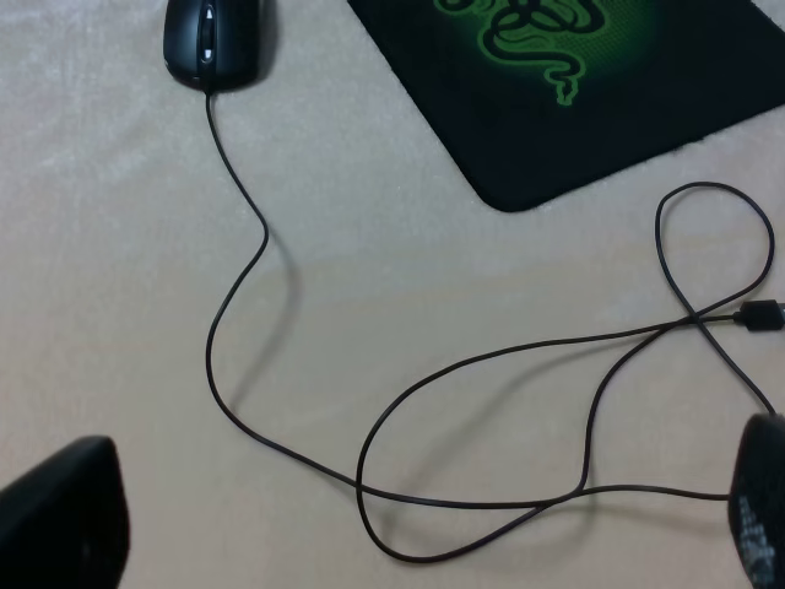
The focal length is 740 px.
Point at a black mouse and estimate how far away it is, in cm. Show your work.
Pixel: (211, 36)
Edges: (163, 46), (259, 46)
Size in the image = 259 - 163 = 96 px
Physical size ≈ 5.8 cm
Distance from the camera = focal length · physical size / size in the image = 740 · 5.8 / 96 = 44.7 cm
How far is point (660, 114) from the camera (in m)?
0.455
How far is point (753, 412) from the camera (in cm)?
35.8
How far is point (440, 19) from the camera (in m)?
0.497
